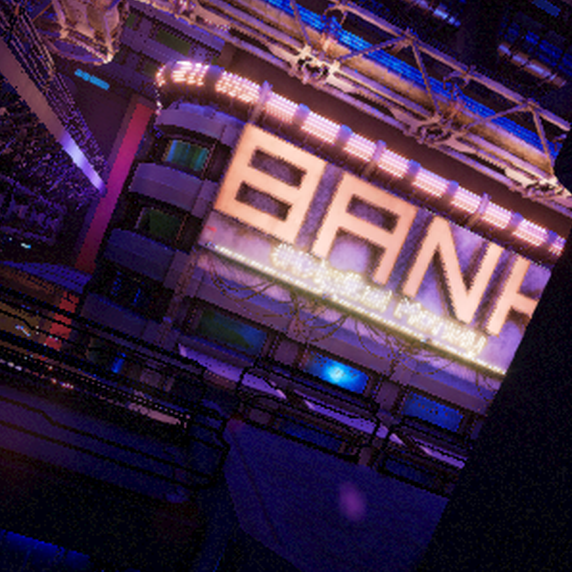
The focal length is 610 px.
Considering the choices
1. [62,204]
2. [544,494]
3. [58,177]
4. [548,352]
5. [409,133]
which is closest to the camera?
[544,494]

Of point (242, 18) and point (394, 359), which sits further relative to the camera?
point (394, 359)

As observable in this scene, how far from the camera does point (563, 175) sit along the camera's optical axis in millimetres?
6911

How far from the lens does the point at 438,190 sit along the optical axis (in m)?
26.1

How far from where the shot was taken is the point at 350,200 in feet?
80.0

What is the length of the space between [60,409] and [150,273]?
15.7m

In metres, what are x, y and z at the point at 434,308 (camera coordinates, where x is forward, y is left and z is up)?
(25.86, -6.16, -1.06)

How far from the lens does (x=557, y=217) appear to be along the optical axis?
31680mm

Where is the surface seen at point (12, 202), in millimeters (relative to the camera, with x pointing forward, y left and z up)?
(30371, 13366, 3894)

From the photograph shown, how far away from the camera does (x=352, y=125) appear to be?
96.8ft

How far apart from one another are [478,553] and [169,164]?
2274cm

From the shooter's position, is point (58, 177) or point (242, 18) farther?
point (58, 177)

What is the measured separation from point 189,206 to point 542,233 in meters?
14.9

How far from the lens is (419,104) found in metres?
23.5

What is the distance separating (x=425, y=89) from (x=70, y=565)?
19.9 metres

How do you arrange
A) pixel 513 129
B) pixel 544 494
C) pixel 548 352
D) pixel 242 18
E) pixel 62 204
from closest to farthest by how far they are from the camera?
pixel 544 494 < pixel 548 352 < pixel 242 18 < pixel 513 129 < pixel 62 204

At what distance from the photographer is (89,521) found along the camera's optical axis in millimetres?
6292

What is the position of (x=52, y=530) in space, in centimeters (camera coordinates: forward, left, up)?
(622, 250, -263)

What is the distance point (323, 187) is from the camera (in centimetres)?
2481

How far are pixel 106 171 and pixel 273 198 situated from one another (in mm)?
24163

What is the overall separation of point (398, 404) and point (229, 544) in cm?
2290

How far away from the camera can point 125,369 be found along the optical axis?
80.9 feet

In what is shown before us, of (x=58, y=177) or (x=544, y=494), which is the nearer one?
(x=544, y=494)
